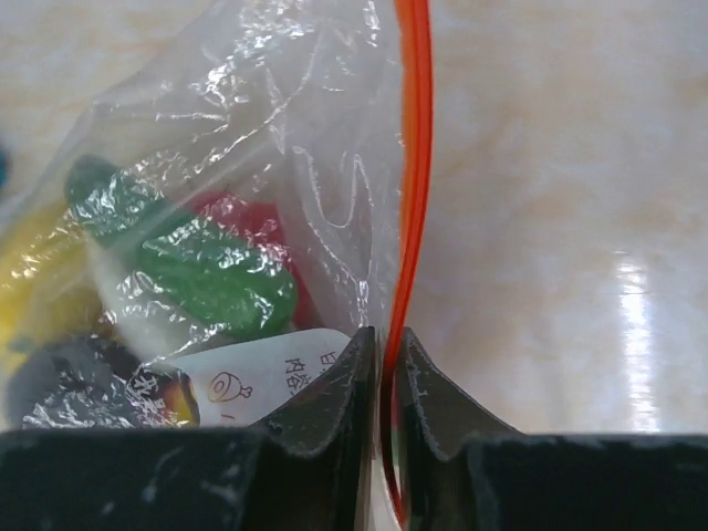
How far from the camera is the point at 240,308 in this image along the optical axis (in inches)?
7.18

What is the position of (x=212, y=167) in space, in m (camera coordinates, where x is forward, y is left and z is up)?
(0.247, 0.070, 0.049)

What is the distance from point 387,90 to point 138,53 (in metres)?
0.160

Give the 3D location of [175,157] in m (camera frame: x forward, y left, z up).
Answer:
(0.257, 0.092, 0.056)

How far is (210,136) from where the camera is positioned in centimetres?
25.7

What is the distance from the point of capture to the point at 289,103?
0.245m

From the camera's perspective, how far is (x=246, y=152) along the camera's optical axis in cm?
24.5

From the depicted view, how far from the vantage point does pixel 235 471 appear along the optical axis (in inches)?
1.27

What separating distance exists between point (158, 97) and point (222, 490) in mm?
289

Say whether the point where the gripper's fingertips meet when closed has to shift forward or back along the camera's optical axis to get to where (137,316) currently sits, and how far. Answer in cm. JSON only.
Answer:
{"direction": "forward", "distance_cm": 4.4}

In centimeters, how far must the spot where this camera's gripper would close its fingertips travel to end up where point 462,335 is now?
10.0

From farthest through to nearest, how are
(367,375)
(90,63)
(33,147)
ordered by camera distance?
1. (33,147)
2. (90,63)
3. (367,375)

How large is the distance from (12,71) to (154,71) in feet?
0.391

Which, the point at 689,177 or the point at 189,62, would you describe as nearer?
the point at 689,177

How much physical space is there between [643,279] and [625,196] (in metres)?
0.038

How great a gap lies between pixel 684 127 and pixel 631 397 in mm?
122

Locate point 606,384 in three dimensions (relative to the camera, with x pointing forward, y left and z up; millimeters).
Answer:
(213, -119, -56)

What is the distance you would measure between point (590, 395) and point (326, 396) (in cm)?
17.6

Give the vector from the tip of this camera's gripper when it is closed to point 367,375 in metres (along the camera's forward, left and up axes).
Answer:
(-0.044, 0.007, -0.003)

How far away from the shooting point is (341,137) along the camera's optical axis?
23.6 centimetres

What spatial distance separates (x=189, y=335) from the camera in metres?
0.184

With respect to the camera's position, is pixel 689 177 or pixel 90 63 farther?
pixel 90 63

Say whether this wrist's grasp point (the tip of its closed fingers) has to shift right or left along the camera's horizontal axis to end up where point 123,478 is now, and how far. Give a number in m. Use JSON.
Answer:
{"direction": "left", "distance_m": 0.025}

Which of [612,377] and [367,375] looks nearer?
[367,375]

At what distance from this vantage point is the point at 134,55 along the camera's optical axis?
0.967 feet

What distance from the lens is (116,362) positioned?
0.629 ft

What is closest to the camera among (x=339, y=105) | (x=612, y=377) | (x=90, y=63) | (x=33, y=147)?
(x=612, y=377)
